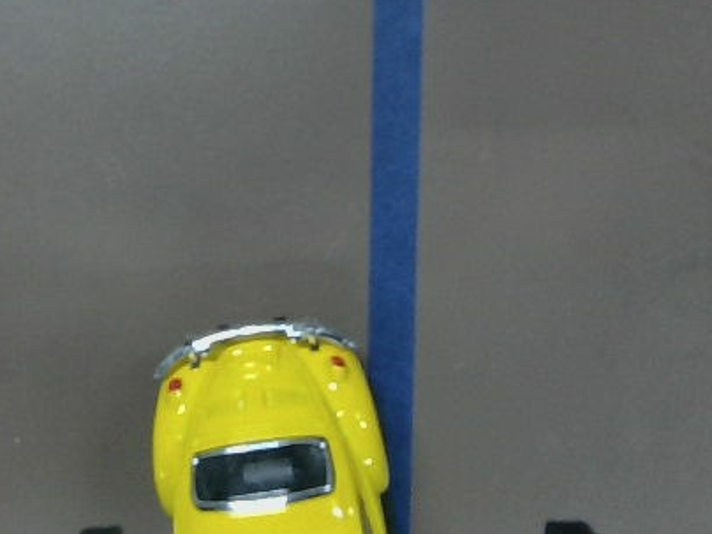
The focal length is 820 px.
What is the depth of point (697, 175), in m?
0.167
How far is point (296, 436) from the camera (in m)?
0.154
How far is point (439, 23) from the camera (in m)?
0.166
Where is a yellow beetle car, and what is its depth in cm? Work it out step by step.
Pixel: (268, 443)
Endpoints: (173, 528), (380, 495)
Apparent span = sqrt((380 - 173)^2 + (528 - 495)^2) = 210 px
True span ≈ 4.1 cm
Depth = focal length * true span / apparent span = 820 * 4.1 / 210 = 16.0 cm
